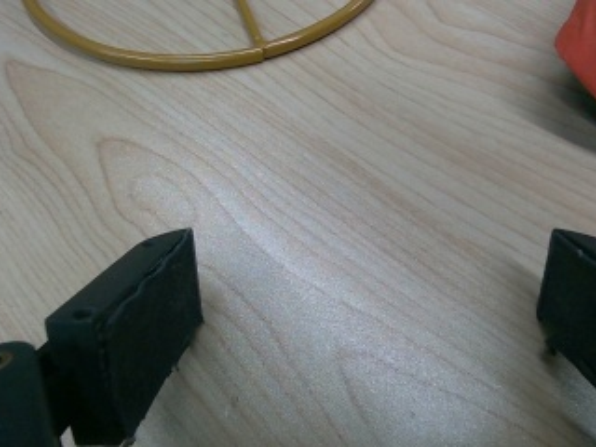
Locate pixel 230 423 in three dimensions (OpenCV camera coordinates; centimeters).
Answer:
(-1.5, 4.4, 8.9)

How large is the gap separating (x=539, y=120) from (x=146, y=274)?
12.2 centimetres

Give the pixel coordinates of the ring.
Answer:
[192, 62]

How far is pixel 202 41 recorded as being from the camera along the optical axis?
151 mm

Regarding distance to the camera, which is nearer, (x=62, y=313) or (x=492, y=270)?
(x=62, y=313)

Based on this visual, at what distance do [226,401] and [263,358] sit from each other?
12 mm

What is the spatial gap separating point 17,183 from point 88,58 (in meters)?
0.053

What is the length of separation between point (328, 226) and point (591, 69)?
3.33 inches

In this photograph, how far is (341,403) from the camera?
0.089 m

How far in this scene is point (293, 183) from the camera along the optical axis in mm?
118

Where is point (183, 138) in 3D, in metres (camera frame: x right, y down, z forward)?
(-0.035, -0.026, 0.129)

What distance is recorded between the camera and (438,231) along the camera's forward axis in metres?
0.107

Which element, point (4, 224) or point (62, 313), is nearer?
point (62, 313)

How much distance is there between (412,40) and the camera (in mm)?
144

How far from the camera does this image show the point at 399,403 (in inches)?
3.45

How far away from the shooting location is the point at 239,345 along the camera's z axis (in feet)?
0.319

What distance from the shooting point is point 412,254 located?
4.10 inches

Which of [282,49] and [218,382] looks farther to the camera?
[282,49]
